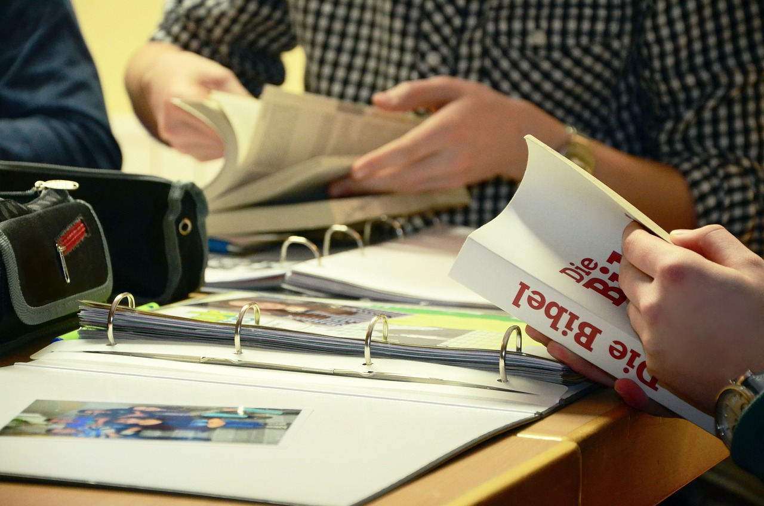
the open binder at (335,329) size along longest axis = 296 mm.
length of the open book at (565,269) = 194 mm.
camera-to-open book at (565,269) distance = 599 mm.
